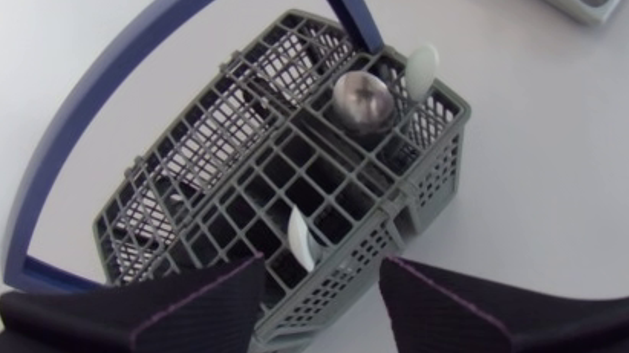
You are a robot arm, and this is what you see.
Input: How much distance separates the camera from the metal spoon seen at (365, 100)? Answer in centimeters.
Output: It's roughly 14.9 centimeters from the lens.
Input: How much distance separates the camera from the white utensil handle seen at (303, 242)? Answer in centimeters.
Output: It's roughly 13.5 centimeters from the lens.
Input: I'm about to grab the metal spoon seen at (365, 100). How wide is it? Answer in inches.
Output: Approximately 1.2 inches.
